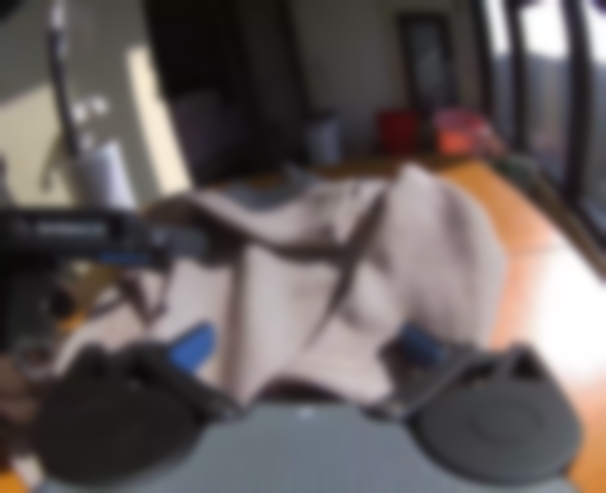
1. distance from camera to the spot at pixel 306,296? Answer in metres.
0.197
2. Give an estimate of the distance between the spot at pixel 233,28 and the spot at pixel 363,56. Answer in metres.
1.136
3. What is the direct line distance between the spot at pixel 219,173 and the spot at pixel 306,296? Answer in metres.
2.134
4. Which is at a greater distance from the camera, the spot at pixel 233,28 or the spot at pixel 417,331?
spot at pixel 233,28
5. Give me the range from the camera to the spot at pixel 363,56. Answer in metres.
1.815
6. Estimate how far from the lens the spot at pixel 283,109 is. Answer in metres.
2.100
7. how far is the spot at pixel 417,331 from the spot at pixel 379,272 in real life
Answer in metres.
0.070
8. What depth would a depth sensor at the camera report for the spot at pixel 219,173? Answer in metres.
2.092
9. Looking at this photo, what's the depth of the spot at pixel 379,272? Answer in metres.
0.186
